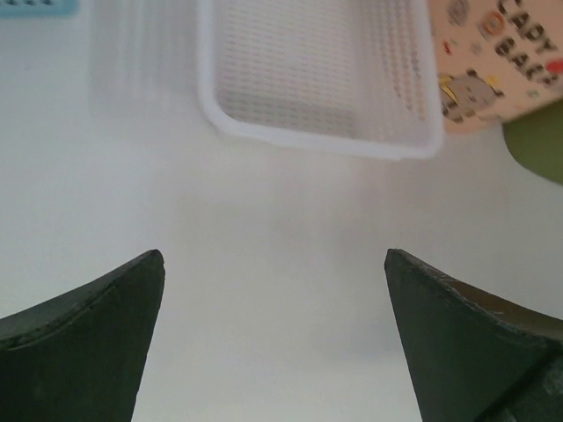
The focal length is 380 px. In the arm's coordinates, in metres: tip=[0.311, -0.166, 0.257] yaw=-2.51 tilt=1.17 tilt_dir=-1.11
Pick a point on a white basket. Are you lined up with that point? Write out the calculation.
White basket: pixel (319, 76)
Spot straight below the gripper: (183, 290)
Gap right in the image ~ 0.155 m
Gap up in the image ~ 0.272 m
Image right, in the arm's axes = (cos(yaw), sin(yaw)) = (cos(-2.51), sin(-2.51)) = (-0.807, -0.590)
Image up, in the arm's axes = (-sin(yaw), cos(yaw)) = (0.590, -0.807)
Move = gap right * image right + gap up * image up = 0.155 * (-0.807, -0.590) + 0.272 * (0.590, -0.807) = (0.035, -0.311) m
Target = tip + move = (0.311, -0.166) + (0.035, -0.311) = (0.346, -0.477) m
Distance to move = sqrt(0.035**2 + (-0.311)**2) = 0.313 m
Lined up (within 0.02 m)? 0.313 >= 0.02, so no
